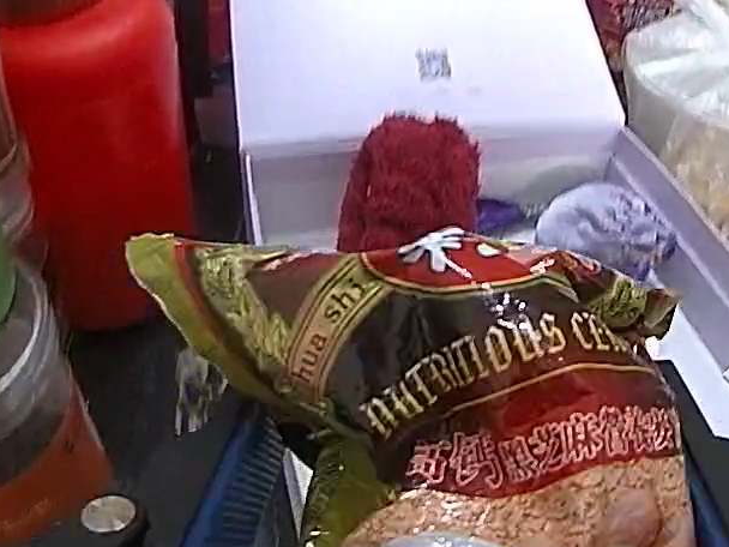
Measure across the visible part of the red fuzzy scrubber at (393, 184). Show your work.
Physical size ≈ 6.2 cm
Edges: (348, 184), (479, 184)
Apparent size = 479 - 348 = 131 px
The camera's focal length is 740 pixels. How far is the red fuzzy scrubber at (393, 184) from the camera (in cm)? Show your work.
Distance = focal length × physical size / apparent size = 740 × 6.2 / 131 = 35.0 cm
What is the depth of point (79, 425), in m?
0.222
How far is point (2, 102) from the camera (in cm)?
22.5
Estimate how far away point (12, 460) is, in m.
0.186
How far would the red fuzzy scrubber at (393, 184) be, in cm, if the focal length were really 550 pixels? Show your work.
Distance = focal length × physical size / apparent size = 550 × 6.2 / 131 = 26.0 cm
